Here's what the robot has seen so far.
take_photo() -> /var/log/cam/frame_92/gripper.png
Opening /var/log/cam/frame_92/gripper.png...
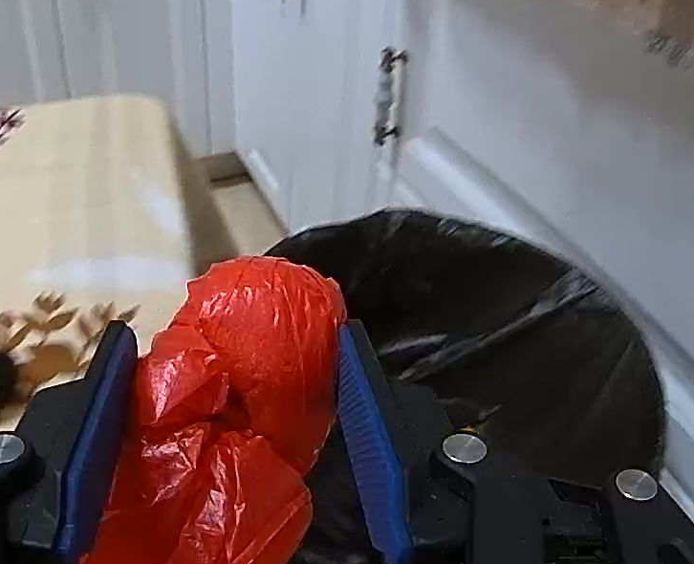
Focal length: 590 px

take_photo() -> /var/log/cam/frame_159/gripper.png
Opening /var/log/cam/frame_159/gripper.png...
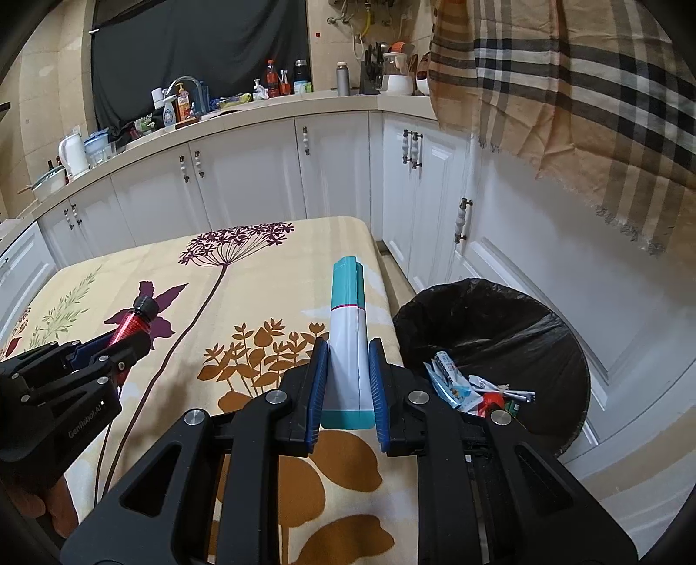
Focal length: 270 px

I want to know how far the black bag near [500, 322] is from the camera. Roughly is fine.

approximately 36 cm

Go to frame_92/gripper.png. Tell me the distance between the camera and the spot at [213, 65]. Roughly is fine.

approximately 116 cm

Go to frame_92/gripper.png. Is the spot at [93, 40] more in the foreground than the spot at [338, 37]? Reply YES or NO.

NO

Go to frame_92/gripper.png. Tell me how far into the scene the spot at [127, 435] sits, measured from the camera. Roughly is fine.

approximately 10 cm

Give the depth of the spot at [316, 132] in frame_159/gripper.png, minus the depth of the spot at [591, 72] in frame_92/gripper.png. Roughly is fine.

53 cm

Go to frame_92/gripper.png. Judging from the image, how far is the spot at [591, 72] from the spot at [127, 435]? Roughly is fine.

approximately 42 cm

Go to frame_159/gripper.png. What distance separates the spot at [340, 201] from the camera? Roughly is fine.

approximately 115 cm

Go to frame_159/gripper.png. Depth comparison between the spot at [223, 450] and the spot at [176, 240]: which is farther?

the spot at [176, 240]

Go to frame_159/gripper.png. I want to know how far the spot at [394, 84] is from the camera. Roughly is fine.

approximately 97 cm

